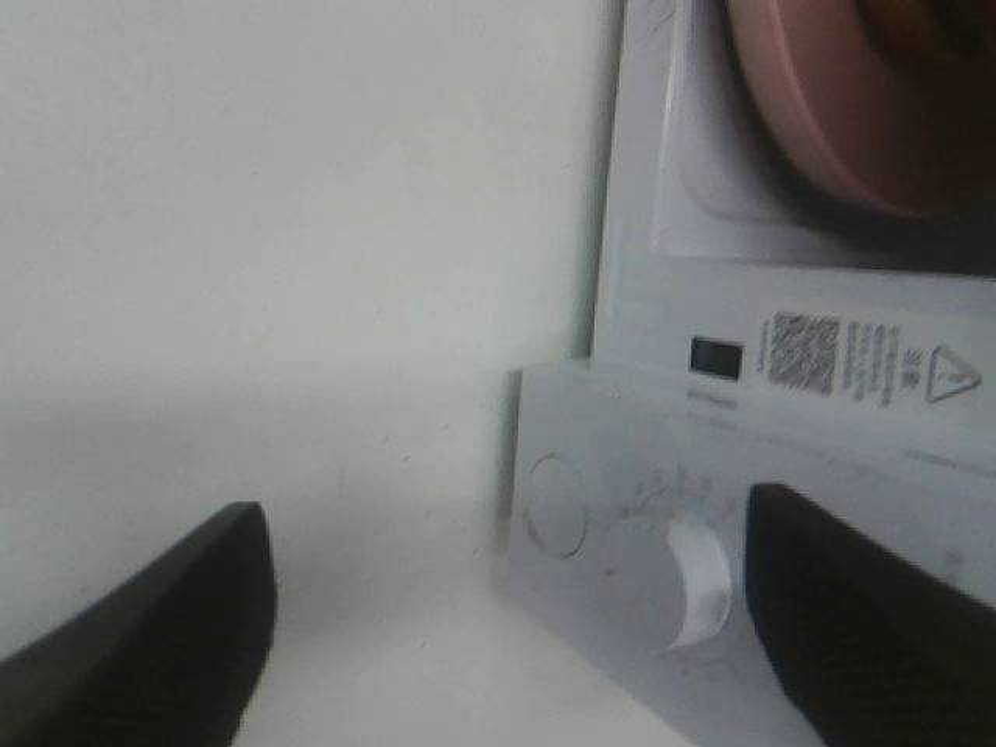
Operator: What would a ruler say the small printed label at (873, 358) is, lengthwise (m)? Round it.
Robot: Roughly 0.06 metres.
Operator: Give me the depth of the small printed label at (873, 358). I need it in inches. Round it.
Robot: Estimated at 7 inches.
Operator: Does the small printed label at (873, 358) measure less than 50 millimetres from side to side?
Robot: yes
